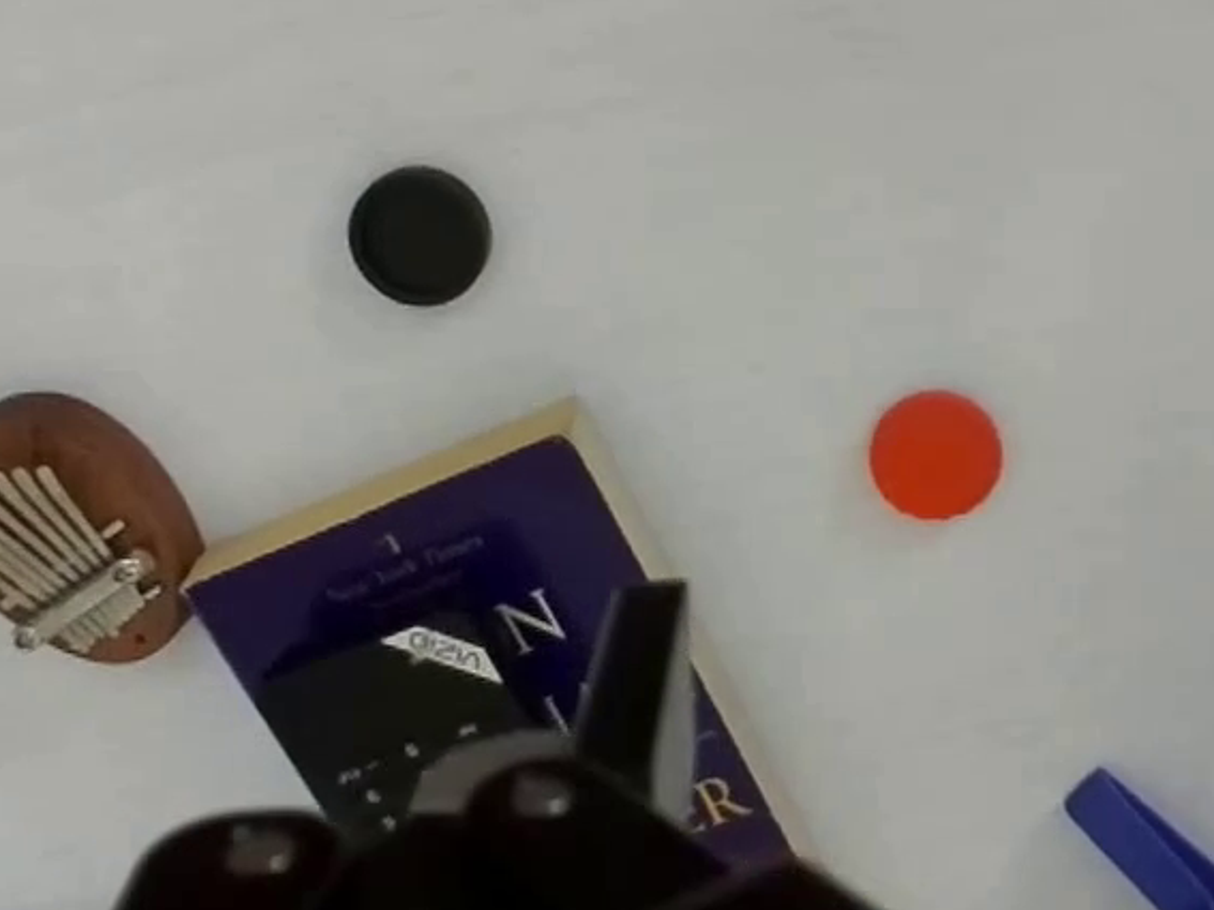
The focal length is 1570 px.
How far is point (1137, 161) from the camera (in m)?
0.357
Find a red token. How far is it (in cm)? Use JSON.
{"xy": [934, 435], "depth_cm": 38.0}
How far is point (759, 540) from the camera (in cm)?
39.2
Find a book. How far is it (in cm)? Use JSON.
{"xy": [478, 549], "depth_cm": 36.2}
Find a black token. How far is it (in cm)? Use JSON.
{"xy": [420, 228], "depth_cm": 36.2}
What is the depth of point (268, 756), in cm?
41.5
